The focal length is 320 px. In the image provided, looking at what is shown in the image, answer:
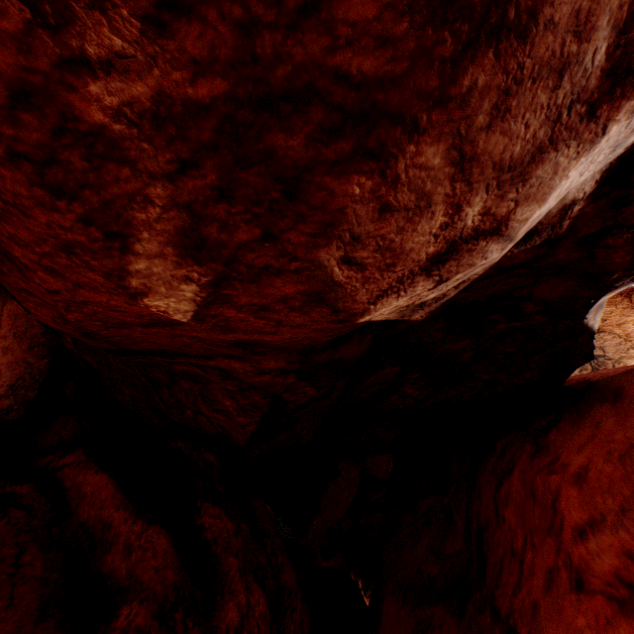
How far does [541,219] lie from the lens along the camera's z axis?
337 cm

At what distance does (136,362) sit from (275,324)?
3.02 metres

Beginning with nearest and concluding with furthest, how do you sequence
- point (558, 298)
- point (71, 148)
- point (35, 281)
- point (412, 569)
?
point (71, 148) < point (35, 281) < point (558, 298) < point (412, 569)

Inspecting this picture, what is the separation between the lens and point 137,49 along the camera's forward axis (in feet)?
4.89

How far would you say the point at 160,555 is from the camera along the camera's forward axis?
4180 millimetres

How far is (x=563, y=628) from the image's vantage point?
3100mm

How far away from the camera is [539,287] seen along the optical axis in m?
4.68

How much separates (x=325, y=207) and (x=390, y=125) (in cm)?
62

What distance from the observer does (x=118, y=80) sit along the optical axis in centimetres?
155

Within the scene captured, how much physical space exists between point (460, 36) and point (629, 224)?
11.6 feet

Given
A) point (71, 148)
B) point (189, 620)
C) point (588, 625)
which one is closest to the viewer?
point (71, 148)

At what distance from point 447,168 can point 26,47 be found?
2.29 metres

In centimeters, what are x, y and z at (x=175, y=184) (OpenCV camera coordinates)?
(-87, -82, 196)

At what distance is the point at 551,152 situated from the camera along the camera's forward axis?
2309mm

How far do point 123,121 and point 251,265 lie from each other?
45.5 inches

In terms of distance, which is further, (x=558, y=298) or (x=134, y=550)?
(x=558, y=298)

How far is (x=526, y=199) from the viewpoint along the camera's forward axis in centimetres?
262

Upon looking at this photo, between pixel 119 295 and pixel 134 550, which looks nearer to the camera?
pixel 119 295

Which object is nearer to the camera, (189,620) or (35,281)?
(35,281)

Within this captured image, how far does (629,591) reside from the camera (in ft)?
9.53

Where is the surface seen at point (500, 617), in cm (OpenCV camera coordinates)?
(230, 376, 396)

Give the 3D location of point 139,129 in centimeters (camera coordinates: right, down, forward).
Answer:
(-96, -101, 171)

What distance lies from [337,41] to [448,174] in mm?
1080
